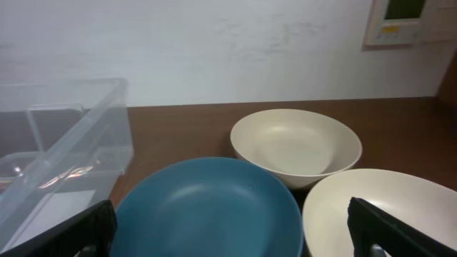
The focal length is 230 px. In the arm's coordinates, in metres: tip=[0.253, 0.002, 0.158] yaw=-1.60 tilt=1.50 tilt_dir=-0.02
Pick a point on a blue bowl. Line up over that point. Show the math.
Blue bowl: pixel (211, 208)
Spot straight below the gripper: below the picture
Gap right in the picture ≈ -0.026 m
Gap up in the picture ≈ 0.153 m
Picture right, in the arm's axes = (cos(yaw), sin(yaw)) = (cos(-1.60), sin(-1.60)) = (-0.029, -1.000)
Picture up, in the arm's axes = (-sin(yaw), cos(yaw)) = (1.000, -0.029)
Move = gap right × picture right + gap up × picture up = -0.026 × (-0.029, -1.000) + 0.153 × (1.000, -0.029) = (0.154, 0.022) m
New position = tip + move = (0.253, 0.002) + (0.154, 0.022) = (0.407, 0.024) m
Length of the move = √(0.154² + 0.022²) = 0.156 m
Already lined up (within 0.02 m)? 0.156 ≥ 0.02, so no
